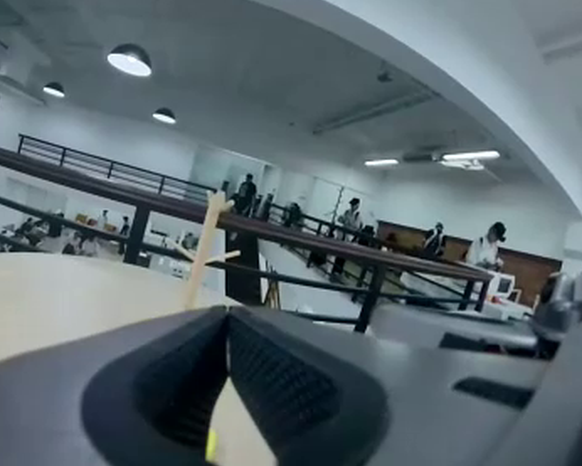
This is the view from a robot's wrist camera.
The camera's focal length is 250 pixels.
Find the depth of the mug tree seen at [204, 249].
The camera is 430 millimetres from the mug tree seen at [204, 249].
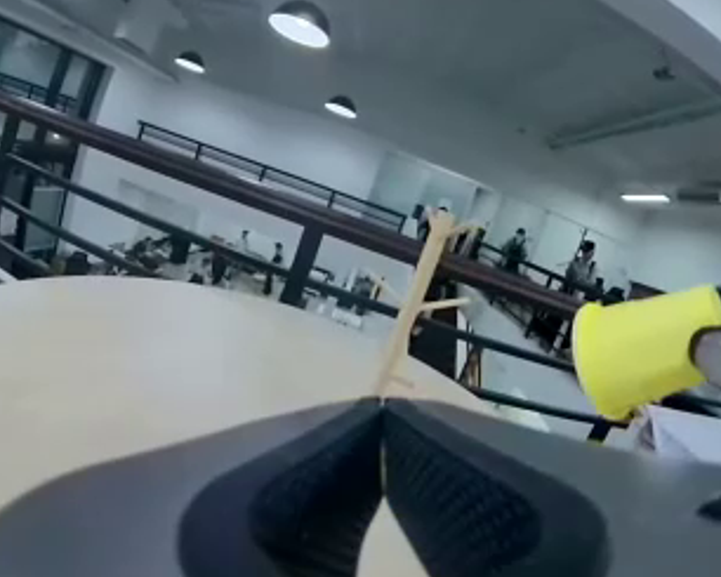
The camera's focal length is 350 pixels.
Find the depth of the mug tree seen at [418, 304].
The camera is 432 millimetres from the mug tree seen at [418, 304].
